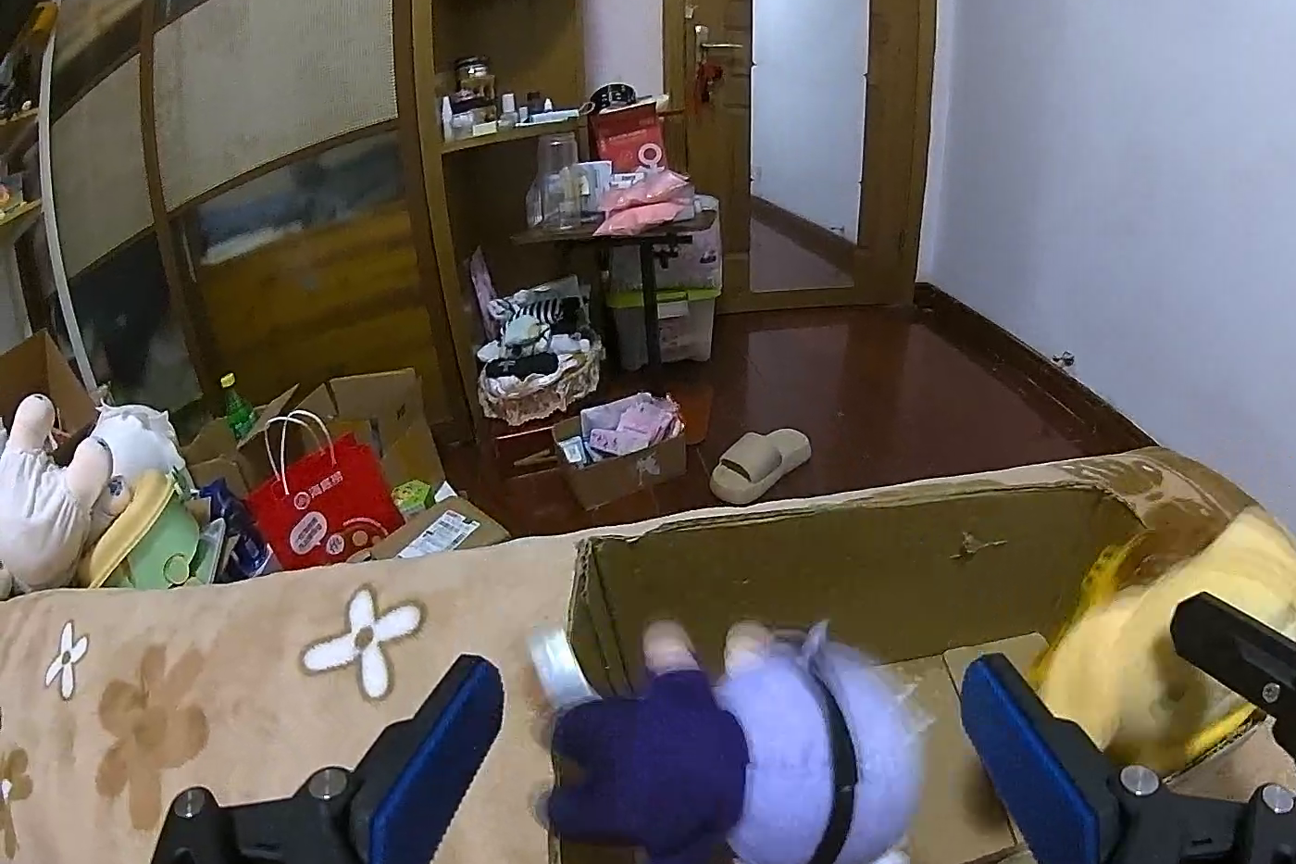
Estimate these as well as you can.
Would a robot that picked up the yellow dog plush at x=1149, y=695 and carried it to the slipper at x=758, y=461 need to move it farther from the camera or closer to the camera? Farther
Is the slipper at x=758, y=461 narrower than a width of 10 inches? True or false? True
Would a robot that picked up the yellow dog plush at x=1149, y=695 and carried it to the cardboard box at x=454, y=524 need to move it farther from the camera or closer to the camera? Farther
